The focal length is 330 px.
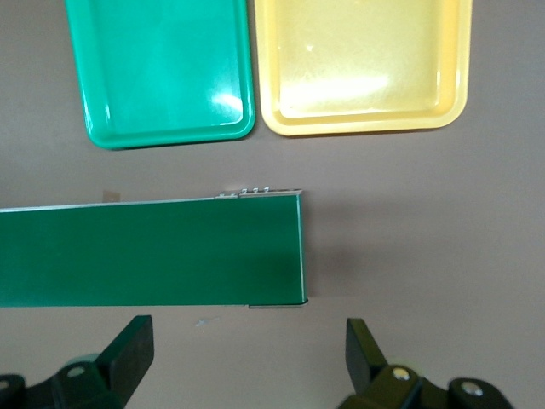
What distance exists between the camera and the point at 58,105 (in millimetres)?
507

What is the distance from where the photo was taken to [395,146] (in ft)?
1.520

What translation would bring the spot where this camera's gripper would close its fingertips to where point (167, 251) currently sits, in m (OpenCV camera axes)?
(-0.137, 0.003, 0.289)

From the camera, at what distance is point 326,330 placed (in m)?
0.527

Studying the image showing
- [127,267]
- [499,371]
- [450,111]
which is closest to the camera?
[450,111]

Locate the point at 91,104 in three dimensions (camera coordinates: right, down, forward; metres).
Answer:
(-0.270, -0.150, 0.482)

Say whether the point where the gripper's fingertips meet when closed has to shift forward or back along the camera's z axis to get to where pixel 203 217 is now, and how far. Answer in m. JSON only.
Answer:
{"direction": "forward", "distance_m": 0.275}

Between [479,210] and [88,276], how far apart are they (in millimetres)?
569

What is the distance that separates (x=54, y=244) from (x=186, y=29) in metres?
0.360

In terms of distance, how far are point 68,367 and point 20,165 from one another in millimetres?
564

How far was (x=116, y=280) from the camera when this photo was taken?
0.468 m

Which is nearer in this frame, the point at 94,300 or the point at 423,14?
the point at 423,14

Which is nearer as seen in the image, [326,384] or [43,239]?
[43,239]

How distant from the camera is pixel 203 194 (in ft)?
1.665

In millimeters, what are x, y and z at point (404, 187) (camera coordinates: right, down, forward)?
(187, -26, 472)

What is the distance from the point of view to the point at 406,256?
491mm

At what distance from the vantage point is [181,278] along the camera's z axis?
1.501 feet

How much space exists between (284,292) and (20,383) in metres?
0.366

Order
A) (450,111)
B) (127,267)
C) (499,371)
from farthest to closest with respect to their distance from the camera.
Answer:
(499,371), (127,267), (450,111)

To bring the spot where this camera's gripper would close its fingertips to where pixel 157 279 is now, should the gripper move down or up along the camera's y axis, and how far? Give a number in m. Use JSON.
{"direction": "down", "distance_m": 0.044}

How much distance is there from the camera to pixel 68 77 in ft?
1.630

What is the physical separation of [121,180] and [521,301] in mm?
635

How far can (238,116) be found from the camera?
0.478m

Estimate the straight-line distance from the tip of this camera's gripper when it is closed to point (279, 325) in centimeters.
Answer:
39.4

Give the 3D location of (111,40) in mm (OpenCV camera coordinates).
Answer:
(-240, -243, 478)

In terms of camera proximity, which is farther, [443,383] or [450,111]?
[443,383]

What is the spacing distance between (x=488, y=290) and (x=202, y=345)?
18.13 inches
